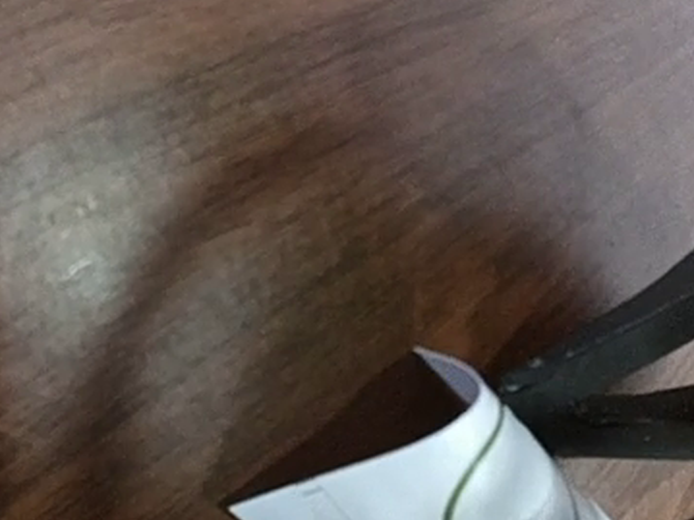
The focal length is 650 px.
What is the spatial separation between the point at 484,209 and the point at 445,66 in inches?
1.08

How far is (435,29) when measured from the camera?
116 millimetres

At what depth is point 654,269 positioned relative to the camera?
15.0 cm

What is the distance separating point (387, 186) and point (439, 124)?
17 mm

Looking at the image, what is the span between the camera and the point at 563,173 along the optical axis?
0.132 m

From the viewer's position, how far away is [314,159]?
100mm

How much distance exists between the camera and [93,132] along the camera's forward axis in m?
0.082

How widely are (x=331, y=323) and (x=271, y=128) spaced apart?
0.102 feet

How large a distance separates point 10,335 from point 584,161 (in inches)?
4.62

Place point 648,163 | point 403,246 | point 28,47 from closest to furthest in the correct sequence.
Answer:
point 28,47, point 403,246, point 648,163

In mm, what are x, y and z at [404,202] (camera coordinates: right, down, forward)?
(10, -10, 109)

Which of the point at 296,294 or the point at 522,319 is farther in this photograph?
the point at 522,319

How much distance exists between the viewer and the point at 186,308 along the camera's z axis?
0.088 metres

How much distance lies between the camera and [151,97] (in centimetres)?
8.7

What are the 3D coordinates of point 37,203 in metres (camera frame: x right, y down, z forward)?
(-0.040, -0.007, 0.078)

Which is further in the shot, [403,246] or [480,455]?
[403,246]

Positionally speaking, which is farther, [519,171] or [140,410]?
[519,171]

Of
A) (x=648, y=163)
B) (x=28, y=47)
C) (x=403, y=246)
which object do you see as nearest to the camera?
(x=28, y=47)

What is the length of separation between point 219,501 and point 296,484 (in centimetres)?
1.2

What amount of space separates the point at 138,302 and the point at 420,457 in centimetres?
4.3

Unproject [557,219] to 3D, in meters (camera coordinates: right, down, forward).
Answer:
(0.044, -0.008, 0.130)

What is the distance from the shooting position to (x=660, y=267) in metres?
0.151

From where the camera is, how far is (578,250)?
133mm
